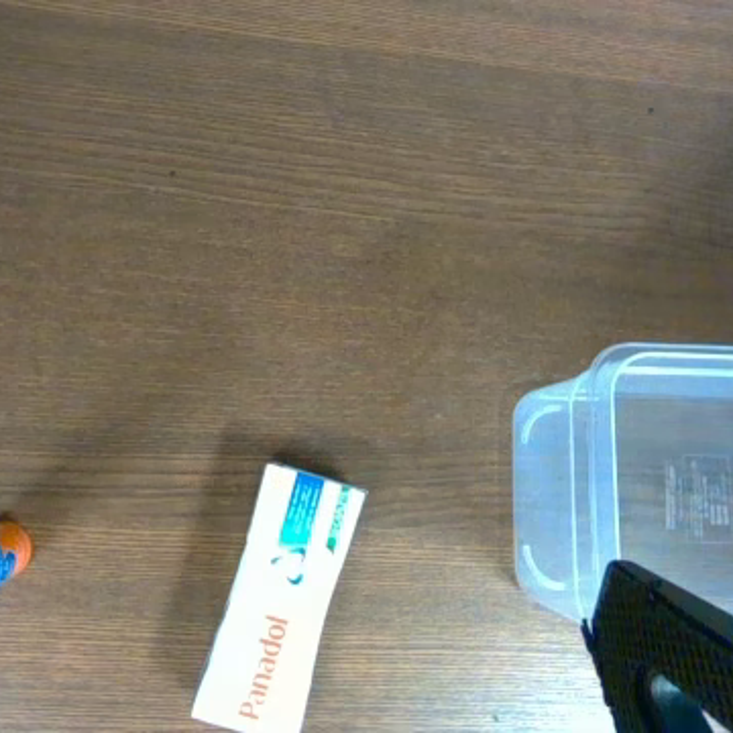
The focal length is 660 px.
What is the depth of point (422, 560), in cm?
34.8
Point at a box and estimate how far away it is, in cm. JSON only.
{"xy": [253, 689], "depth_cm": 30.0}
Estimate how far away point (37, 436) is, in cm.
33.4
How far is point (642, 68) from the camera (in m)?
0.414
